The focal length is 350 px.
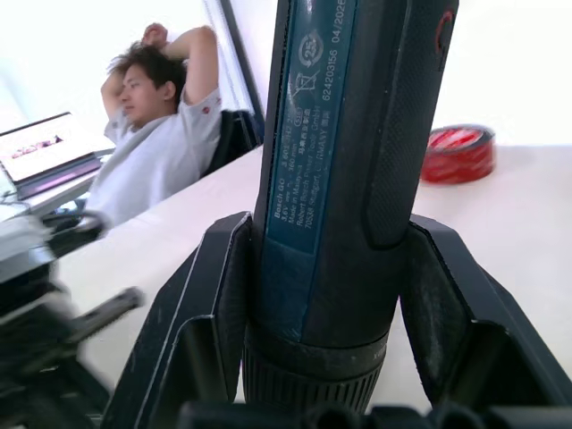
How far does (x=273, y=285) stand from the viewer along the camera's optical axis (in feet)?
0.253

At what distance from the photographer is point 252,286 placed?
8.1cm

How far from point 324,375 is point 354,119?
0.057 metres

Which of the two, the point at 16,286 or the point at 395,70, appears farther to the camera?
the point at 16,286

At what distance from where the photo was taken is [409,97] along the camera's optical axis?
0.210 feet

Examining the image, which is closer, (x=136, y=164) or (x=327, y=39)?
(x=327, y=39)

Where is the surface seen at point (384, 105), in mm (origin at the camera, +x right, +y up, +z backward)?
(18, 19, -64)

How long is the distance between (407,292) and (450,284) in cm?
1.6

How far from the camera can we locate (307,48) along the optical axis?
0.064 metres

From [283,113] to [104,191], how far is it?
3.140 feet

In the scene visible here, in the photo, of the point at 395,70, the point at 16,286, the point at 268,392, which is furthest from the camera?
the point at 16,286

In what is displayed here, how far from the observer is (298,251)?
0.073m

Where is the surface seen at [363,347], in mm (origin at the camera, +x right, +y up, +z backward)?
(18, -31, -79)

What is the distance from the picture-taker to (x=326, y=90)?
64 mm

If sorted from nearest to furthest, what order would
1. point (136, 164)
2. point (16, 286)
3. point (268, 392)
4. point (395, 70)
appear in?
point (395, 70) < point (268, 392) < point (16, 286) < point (136, 164)

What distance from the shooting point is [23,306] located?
0.154 m

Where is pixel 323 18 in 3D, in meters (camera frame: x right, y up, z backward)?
(0.007, 0.034, -0.062)

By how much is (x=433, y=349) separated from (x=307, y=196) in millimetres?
38

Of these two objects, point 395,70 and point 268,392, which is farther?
point 268,392

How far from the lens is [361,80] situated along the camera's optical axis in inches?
2.45

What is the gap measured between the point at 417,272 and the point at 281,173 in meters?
0.035

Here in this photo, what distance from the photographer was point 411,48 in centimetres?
6.1

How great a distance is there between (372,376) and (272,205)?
5.0 centimetres
